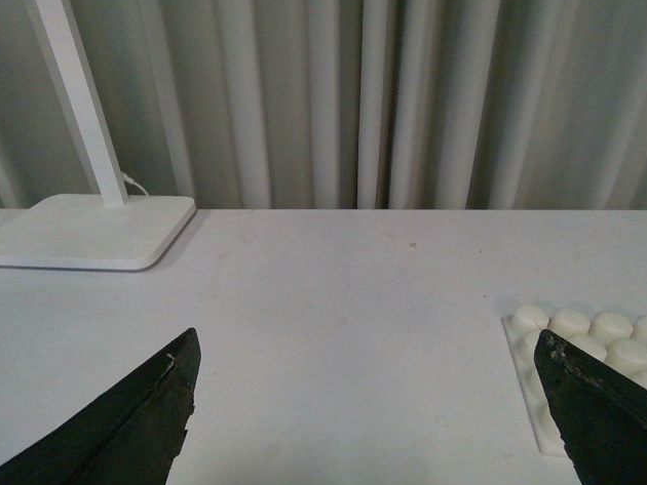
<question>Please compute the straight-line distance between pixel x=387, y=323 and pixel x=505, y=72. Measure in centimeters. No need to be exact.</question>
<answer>36 cm</answer>
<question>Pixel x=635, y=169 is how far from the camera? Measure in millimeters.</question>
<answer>546 mm</answer>
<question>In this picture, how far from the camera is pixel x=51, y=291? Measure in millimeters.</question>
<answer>416 mm</answer>
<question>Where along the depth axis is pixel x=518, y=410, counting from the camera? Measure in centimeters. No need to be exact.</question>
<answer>28 cm</answer>
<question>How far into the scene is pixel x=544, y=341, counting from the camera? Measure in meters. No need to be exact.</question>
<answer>0.10 m</answer>
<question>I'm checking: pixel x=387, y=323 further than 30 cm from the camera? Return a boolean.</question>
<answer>True</answer>
